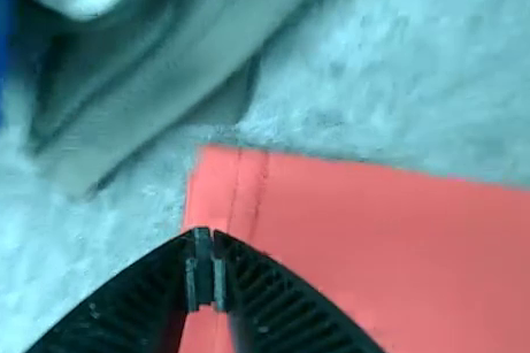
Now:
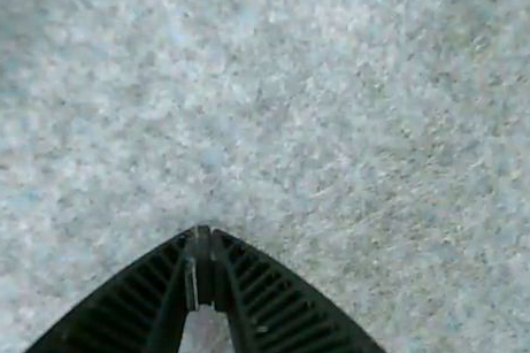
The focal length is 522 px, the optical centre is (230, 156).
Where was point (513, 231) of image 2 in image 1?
out of view
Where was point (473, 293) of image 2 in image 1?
out of view
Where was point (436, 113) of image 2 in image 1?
out of view
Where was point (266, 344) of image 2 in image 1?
on the gripper
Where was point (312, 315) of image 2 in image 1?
on the gripper
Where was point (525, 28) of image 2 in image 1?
out of view
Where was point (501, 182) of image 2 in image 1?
out of view
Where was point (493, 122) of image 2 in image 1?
out of view
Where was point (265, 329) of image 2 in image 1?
on the gripper
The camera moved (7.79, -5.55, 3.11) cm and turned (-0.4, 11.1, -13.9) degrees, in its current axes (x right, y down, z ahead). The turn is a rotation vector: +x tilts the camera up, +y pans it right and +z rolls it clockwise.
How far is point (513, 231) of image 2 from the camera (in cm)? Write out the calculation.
Same point in image 1: out of view, so can't triangulate
Estimated depth: about 13.8 cm
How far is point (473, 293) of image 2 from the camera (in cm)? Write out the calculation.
Same point in image 1: out of view, so can't triangulate
Estimated depth: about 14.0 cm
